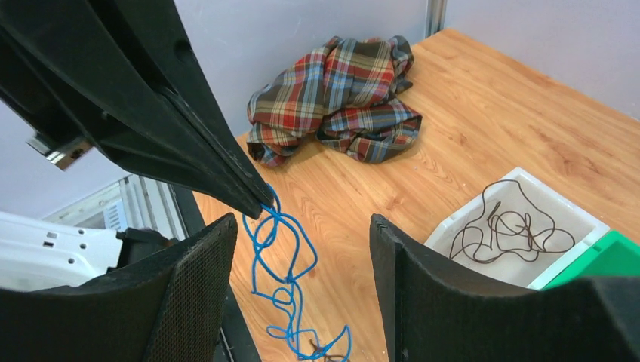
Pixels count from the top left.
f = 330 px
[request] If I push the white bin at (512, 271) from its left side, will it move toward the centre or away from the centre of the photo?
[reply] away from the centre
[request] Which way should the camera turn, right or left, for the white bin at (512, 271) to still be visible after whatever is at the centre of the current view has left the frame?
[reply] right
